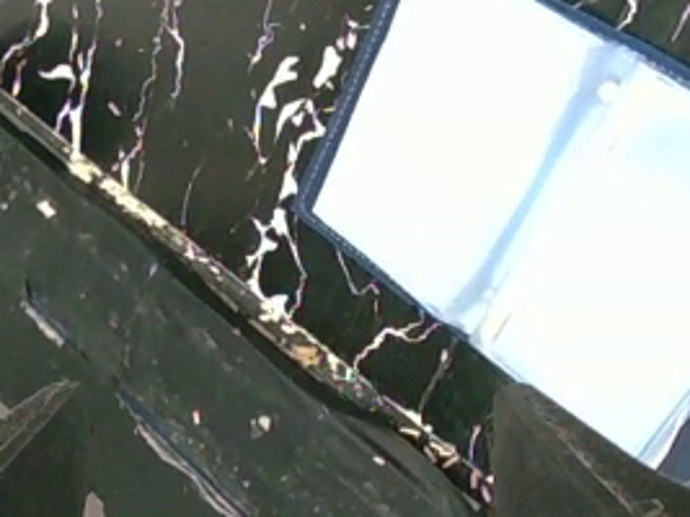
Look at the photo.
**Is it point x=394, y=47 or point x=208, y=414 that's closer to the camera?**
point x=394, y=47

**Any idea how far point x=208, y=414 is from point x=368, y=133?**
around 0.143 metres

**Point x=117, y=365 is how far from the camera?**
around 0.430 metres

**Is point x=244, y=332 nearer the camera than point x=616, y=383 is? True or false?**
false

**What is the true 3D distance from point x=117, y=365 to point x=394, y=47?**
around 0.195 metres

**Calculate the distance from point x=244, y=332 to point x=616, y=383.**
around 0.156 metres

**Please report the distance between the lens and point x=332, y=500.**
around 0.369 metres

**Find the distance between point x=368, y=133 and the camera.**
around 0.326 metres

